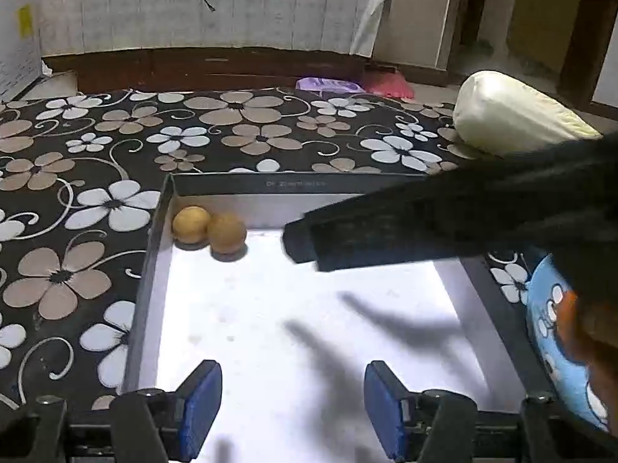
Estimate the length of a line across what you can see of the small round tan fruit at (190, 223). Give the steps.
Real span ≈ 2.4 cm
Edges: (185, 243), (195, 206)
Span in pixels = √((195 − 185)² + (243 − 206)²) = 38 px
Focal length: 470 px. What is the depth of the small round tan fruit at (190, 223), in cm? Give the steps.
Distance from the camera = focal length × real span / span in pixels = 470 × 2.4 / 38 = 29.7 cm
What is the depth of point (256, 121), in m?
0.455
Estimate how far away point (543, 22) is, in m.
2.588
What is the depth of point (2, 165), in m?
0.357
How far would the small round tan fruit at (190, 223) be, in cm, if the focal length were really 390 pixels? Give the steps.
Distance from the camera = focal length × real span / span in pixels = 390 × 2.4 / 38 = 24.6 cm
